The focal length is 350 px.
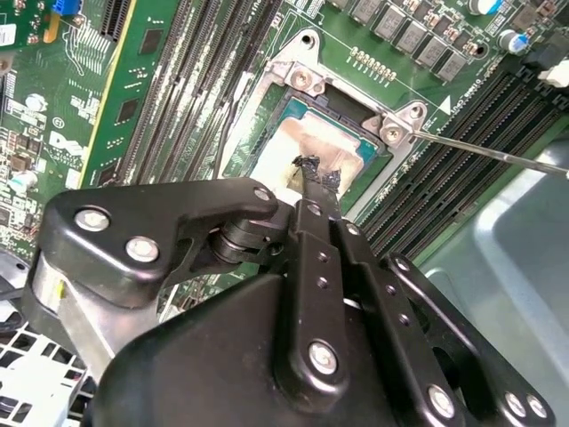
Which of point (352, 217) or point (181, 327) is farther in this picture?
point (352, 217)

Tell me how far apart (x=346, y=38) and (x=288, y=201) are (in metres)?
0.068

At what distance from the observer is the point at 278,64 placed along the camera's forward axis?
0.143 metres

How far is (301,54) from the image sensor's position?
0.141 meters

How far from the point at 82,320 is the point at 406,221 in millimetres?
156

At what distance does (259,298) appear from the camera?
77 millimetres

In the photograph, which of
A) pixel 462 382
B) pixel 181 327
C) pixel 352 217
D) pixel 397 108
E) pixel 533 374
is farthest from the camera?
pixel 352 217

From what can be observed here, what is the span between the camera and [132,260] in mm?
66

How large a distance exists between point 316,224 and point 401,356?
0.050 m

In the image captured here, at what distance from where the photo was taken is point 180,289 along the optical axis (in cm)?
21.6

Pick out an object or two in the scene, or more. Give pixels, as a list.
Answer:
- thin wire locking lever [497, 153]

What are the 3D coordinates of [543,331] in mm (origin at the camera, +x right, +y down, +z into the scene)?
(97, 45, 130)

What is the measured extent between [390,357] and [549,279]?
0.104 meters

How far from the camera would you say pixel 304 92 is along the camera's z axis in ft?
0.487

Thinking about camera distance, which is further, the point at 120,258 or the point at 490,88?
the point at 490,88

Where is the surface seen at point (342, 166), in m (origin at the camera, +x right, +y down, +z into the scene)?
(0.027, -0.021, 0.162)

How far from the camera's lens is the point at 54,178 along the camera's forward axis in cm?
18.0

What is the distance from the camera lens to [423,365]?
7.2cm
